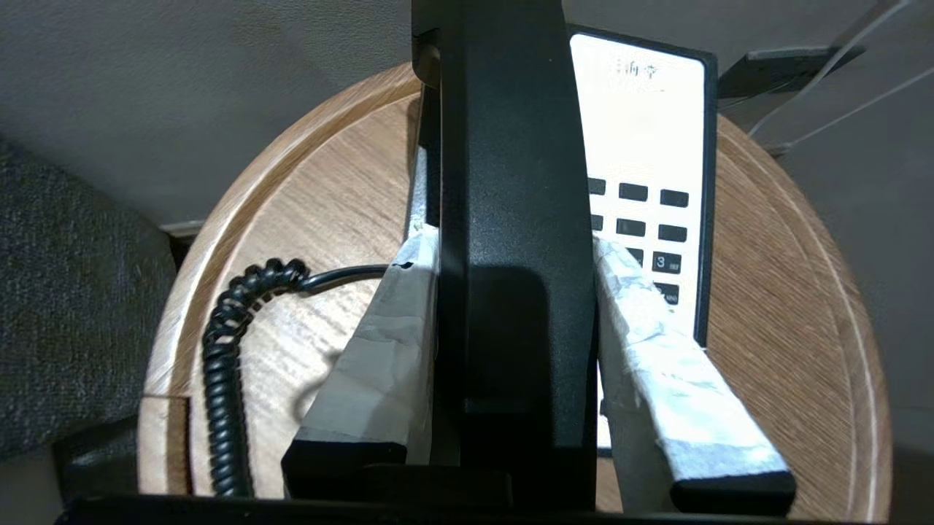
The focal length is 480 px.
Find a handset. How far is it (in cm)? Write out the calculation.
Position in the image: (511, 181)
Endpoints: (440, 259), (592, 247)
Apparent span = √((592 - 440)² + (259 - 247)²) = 152 px
Real span ≈ 3.1 cm
Distance = focal length × real span / apparent span = 480 × 3.1 / 152 = 9.8 cm
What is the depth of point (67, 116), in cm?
40.3
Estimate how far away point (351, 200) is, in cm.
26.4
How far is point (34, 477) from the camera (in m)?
0.403
